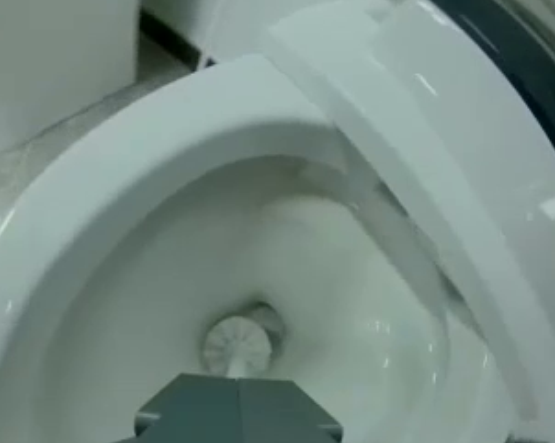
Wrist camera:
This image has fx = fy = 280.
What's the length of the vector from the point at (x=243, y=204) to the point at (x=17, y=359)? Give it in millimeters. 235 mm
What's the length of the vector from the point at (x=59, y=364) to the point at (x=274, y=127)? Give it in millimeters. 238 mm
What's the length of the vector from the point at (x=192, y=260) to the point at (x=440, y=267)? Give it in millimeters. 237 mm
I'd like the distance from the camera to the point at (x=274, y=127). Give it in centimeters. 21.1 cm
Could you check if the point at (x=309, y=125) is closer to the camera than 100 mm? no
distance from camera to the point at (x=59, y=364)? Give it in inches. 5.8 in
